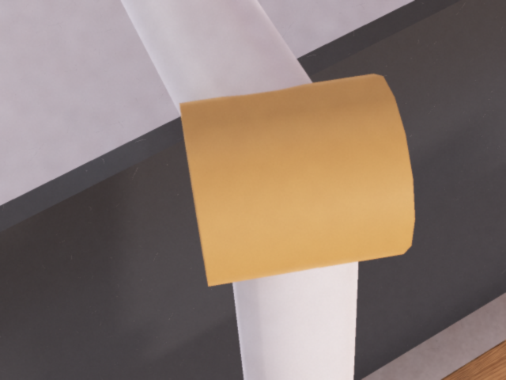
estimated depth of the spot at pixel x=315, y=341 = 47.8 cm
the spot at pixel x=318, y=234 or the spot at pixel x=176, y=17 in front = The spot at pixel x=318, y=234
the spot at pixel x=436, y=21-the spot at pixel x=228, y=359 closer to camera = The spot at pixel x=436, y=21
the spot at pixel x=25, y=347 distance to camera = 84.6 cm
